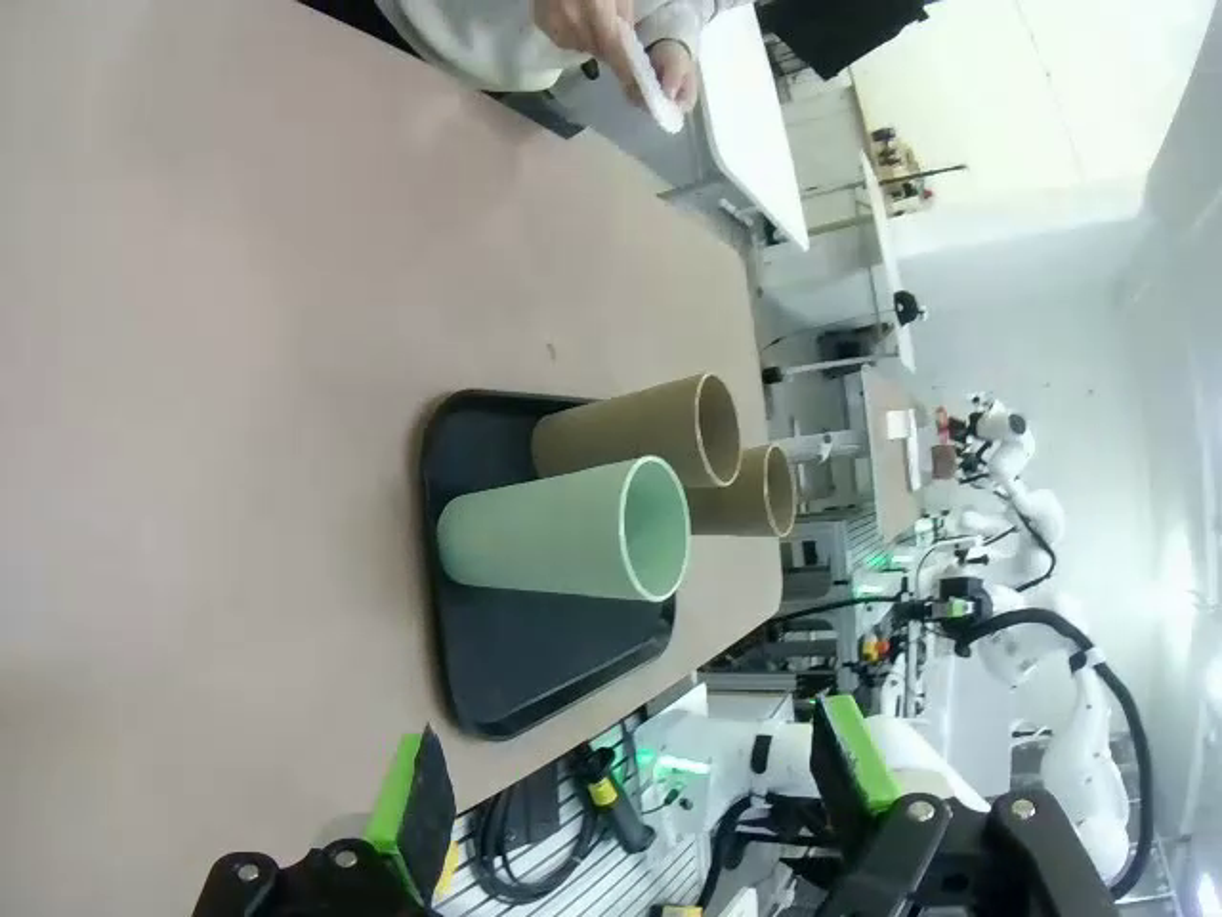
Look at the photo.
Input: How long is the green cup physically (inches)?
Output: 6.7in
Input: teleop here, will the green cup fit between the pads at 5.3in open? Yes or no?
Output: Yes
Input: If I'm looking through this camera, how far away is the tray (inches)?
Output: 21.1in
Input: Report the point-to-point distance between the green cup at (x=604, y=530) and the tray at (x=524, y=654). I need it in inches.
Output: 8.0in
